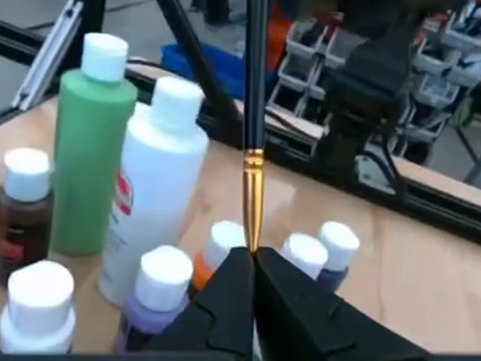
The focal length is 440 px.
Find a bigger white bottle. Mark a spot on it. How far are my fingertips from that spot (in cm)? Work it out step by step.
Where the fingertips would meet: pixel (251, 265), depth ≈ 10.9 cm
Bigger white bottle: pixel (166, 146), depth ≈ 24.4 cm
Forward = object depth - fingertip depth = 24.4 - 10.9 = 13.5 cm
Right of the fingertips ≈ -3.4 cm
Down from the fingertips ≈ -4.4 cm
Straight-line distance = √(forward² + right² + down²) = √(13.5² + (-3.4)² + (-4.4)²) = 14.6 cm
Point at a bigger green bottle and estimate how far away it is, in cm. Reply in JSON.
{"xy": [96, 100], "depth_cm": 27.0}
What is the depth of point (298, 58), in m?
2.144
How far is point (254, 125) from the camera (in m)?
0.106
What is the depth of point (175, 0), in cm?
50.4
